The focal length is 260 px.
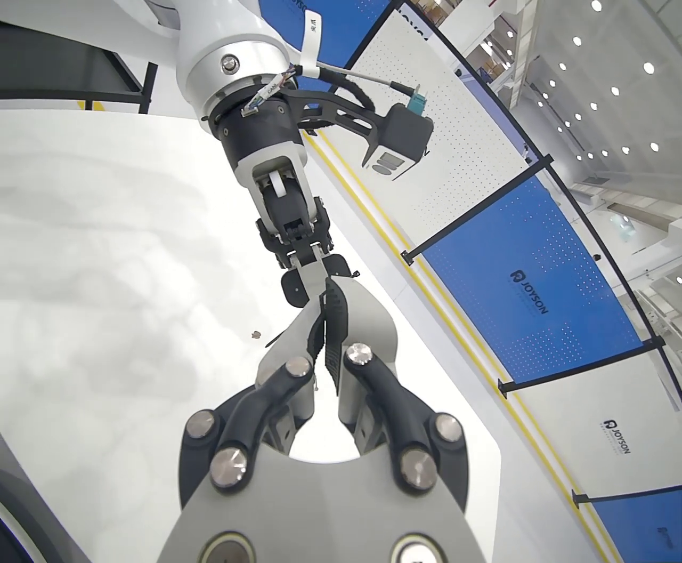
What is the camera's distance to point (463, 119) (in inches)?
61.87

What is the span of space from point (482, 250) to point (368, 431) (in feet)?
6.77

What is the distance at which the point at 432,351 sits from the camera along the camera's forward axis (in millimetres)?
1827

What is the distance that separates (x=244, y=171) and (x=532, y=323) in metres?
2.36

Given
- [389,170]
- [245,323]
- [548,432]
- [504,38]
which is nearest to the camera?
[389,170]

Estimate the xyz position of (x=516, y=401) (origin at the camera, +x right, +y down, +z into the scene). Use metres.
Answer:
(1.649, 1.114, 2.228)

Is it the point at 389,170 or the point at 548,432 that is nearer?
the point at 389,170

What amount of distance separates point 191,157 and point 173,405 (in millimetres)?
379

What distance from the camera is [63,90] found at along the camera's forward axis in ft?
1.62

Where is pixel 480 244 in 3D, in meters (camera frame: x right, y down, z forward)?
(1.064, -0.233, 1.813)

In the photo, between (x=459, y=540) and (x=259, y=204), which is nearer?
(x=459, y=540)

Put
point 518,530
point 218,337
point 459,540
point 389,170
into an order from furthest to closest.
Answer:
point 518,530
point 218,337
point 389,170
point 459,540

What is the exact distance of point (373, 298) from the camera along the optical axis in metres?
0.11

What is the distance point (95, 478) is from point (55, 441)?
44 millimetres

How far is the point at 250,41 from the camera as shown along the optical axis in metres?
0.16

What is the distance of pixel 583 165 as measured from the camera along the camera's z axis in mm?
4032

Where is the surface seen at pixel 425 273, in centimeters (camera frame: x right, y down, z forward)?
(77.5, -2.4, 213.2)

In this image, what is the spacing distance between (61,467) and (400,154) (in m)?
0.35

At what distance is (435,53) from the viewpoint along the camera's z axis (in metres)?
1.50

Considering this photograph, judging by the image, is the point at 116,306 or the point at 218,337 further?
the point at 218,337

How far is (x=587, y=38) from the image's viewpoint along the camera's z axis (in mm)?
2952

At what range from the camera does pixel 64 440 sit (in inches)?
7.65

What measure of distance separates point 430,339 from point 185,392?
73.43 inches
